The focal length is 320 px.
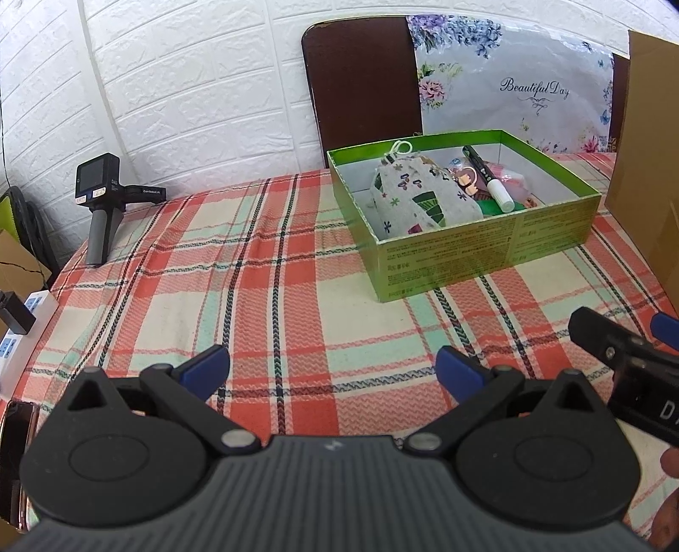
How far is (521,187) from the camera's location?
29.8cm

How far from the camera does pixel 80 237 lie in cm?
57.5

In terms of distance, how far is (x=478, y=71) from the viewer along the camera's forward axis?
39.4 cm

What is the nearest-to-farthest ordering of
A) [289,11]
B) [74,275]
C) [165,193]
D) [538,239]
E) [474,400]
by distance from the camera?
[474,400]
[538,239]
[289,11]
[74,275]
[165,193]

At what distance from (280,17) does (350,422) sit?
1.708 feet

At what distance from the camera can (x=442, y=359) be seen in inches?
4.94

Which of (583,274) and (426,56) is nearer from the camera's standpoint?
(583,274)

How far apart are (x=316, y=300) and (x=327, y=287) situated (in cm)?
1.8

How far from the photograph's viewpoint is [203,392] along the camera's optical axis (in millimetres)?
107

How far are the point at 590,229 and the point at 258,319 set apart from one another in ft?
1.24

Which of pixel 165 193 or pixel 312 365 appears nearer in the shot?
pixel 312 365

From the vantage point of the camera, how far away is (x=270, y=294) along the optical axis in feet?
1.00

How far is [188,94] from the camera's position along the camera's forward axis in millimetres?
424

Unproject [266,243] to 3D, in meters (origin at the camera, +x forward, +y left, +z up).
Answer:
(0.369, 0.076, 0.036)

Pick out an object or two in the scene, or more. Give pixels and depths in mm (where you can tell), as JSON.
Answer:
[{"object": "power strip", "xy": [41, 309]}, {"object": "marker", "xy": [492, 178], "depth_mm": 303}, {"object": "plaid cloth", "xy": [263, 289], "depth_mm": 311}, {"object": "printed pouch", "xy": [416, 200], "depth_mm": 271}, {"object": "green box", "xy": [458, 259], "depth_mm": 256}, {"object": "phone", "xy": [17, 459]}]

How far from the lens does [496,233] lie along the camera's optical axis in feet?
0.80

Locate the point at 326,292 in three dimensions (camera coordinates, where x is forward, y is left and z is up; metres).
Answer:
(0.296, 0.003, -0.017)

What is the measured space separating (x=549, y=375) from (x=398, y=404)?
0.400ft
